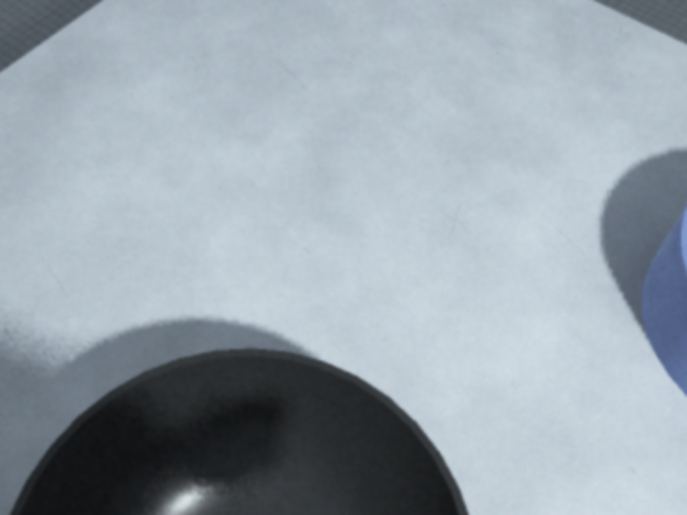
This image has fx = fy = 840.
Query: From the viewpoint of this shot, is the spot at <254, 377> under 17 cm away?
Result: no
Query: Estimate how far from the lens the spot at <426, 159> is. No need to be exact.
Result: 42 cm
Query: The spot at <239, 334> or the spot at <374, 454>, which one's closer?
Result: the spot at <374, 454>
Query: How far apart, point to point, are the spot at <426, 159> and the spot at <114, 12>? No need to be exact.
Result: 20 cm
